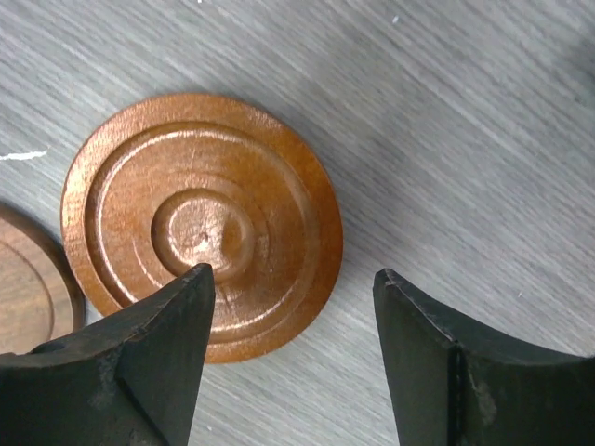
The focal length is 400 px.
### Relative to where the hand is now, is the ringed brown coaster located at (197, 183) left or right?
left

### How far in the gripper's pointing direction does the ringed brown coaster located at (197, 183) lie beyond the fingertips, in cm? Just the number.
2.8

